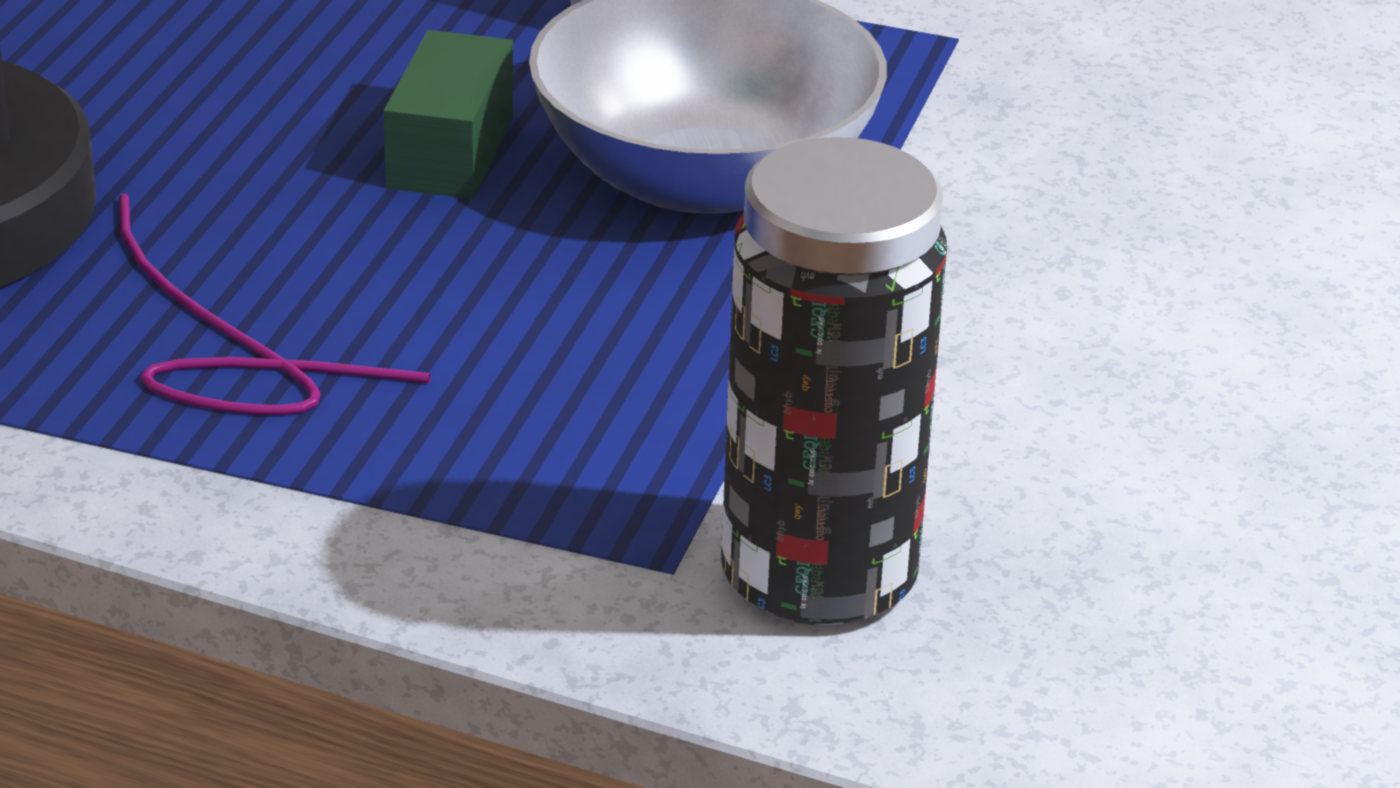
The depth at the spot at <1219, 775> is 99.4 cm.
The z-distance from the camera to the block at <449, 114> is 124.2 cm.
Weighing the jar at <831, 378> against the bowl at <701, 89> for camera distance, the nearer is the jar.
Looking through the camera, the spot at <1099, 249> is about 124.4 cm away.
The distance from the bowl at <701, 89> to the block at <449, 114> is 12.2 cm.
From the lens, the spot at <105, 466> is about 110.9 cm away.
